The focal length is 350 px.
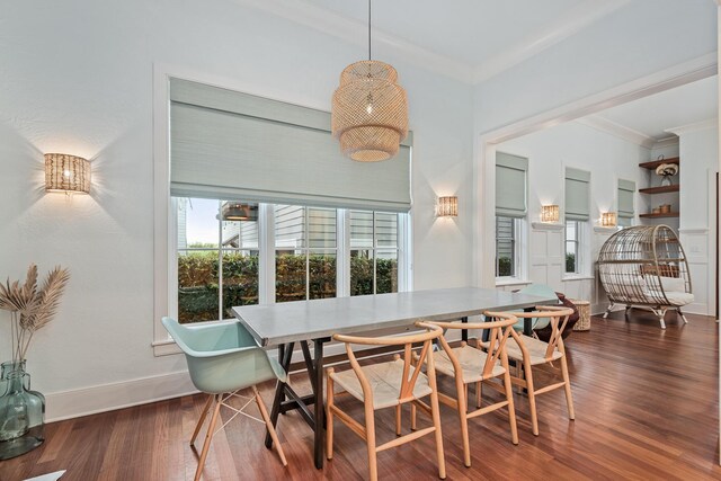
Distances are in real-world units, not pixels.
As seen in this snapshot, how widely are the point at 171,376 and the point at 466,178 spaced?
373cm

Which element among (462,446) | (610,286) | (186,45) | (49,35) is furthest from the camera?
(610,286)

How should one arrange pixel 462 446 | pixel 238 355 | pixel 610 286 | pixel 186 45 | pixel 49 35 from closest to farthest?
pixel 238 355, pixel 462 446, pixel 49 35, pixel 186 45, pixel 610 286

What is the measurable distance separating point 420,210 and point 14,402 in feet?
11.8

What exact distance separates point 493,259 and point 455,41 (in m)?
2.53

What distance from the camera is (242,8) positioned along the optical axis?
300 cm

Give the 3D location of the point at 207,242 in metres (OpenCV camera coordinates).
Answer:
(-1.31, 0.02, 3.02)

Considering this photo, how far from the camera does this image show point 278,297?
3.32 meters

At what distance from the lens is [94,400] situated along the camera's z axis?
245 centimetres

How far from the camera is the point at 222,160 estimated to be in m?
2.89

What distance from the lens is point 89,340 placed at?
8.08 feet

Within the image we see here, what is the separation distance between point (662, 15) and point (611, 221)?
4.13 m

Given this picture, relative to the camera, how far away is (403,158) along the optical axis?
3.89 m

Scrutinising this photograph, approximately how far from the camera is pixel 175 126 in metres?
2.75

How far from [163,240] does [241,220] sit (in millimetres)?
672

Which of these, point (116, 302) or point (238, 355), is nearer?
point (238, 355)

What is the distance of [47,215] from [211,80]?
1522 millimetres

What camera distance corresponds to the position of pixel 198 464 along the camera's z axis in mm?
1711

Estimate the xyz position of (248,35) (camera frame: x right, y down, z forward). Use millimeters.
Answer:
(-968, -1770, 3031)

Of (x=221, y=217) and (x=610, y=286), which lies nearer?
(x=221, y=217)

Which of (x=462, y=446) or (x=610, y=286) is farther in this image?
(x=610, y=286)

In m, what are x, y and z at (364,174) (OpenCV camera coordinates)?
(0.04, -0.68, 3.60)

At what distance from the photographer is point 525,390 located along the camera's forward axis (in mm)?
2727
